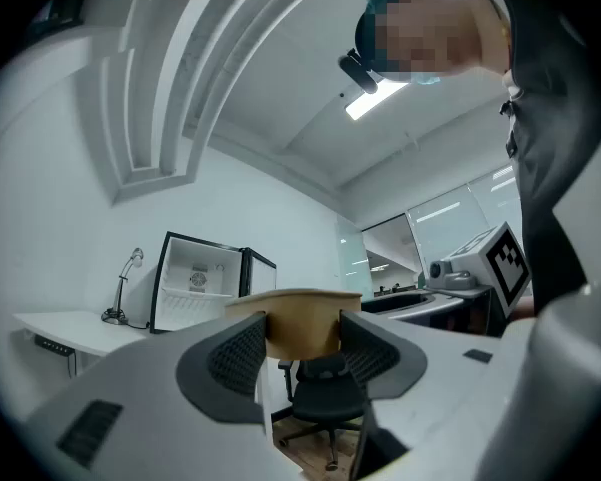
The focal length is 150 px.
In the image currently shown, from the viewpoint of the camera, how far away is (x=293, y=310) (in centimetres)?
9.0

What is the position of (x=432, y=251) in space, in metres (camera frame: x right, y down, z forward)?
(2.046, 0.173, 1.898)

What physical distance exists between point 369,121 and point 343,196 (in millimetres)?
1607

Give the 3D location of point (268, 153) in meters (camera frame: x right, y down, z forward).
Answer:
(-0.468, -1.275, 1.998)

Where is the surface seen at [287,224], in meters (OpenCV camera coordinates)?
(-0.148, -0.183, 1.699)

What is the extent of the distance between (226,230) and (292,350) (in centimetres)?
126.6

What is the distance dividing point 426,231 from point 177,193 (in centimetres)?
318.1

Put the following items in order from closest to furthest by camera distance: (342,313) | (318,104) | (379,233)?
(342,313), (318,104), (379,233)

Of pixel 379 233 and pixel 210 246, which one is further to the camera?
pixel 379 233

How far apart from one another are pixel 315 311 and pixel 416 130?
323.4 centimetres

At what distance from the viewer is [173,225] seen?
0.898m

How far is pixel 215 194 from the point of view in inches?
47.88

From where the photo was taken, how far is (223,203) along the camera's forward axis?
4.084 ft

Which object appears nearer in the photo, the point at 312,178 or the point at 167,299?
the point at 167,299

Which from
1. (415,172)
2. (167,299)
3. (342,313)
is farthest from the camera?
(415,172)

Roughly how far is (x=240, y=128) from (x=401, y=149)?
2.745 meters

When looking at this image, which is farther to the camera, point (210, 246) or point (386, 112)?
point (386, 112)

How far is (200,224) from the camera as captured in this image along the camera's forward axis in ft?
3.421

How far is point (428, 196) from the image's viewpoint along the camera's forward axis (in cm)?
196.4

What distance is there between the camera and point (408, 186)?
221.3 centimetres

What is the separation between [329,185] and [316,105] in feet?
5.082

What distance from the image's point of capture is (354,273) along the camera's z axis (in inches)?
88.73

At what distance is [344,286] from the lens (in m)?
2.001
